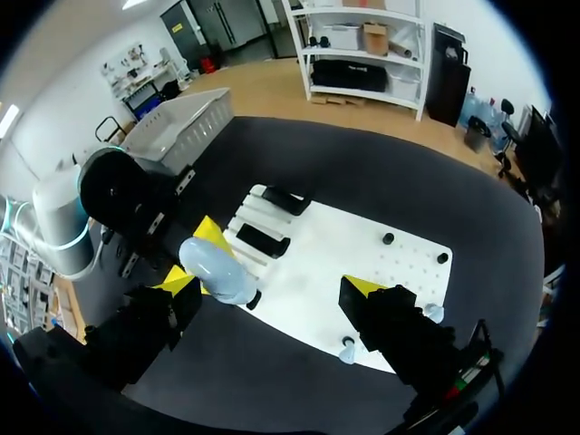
nearer of the spot at (316, 180) and the spot at (191, 159):
The spot at (316, 180)
the spot at (235, 135) depth:
384 mm
camera range to the spot at (188, 327):
203 mm
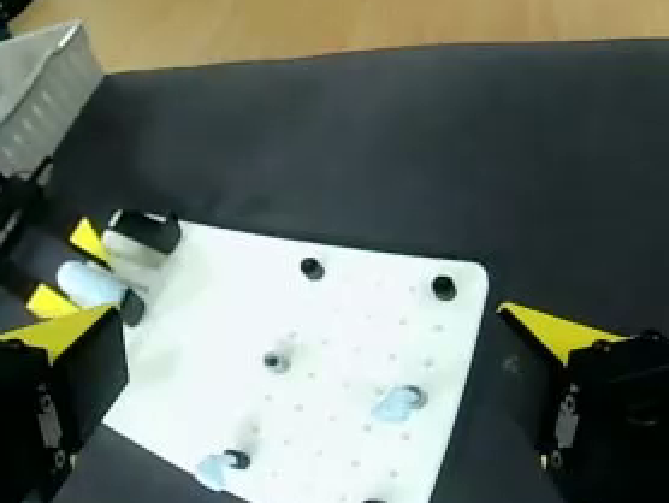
nearer of the spot at (155, 273) and the spot at (239, 369):
The spot at (239, 369)
the spot at (472, 261) depth:
282 mm
camera range to the spot at (220, 152):
404 mm
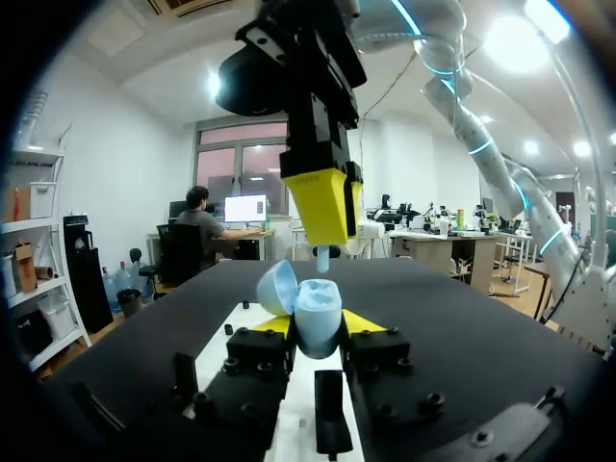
nearer of the spot at (302, 306) and the spot at (480, 256):
The spot at (302, 306)
the spot at (233, 272) depth:
527 mm
camera range to the spot at (272, 148):
2883 mm
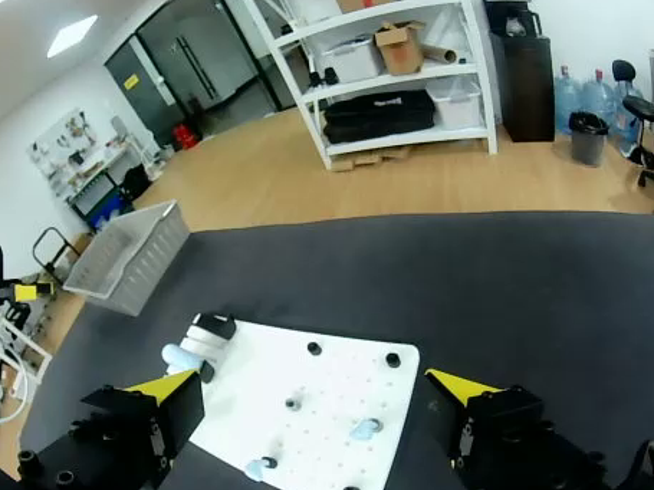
nearer of the spot at (485, 52) and the spot at (470, 391):
The spot at (470, 391)
the spot at (423, 101) depth:
1701 mm
camera range to the spot at (213, 371):
301 mm
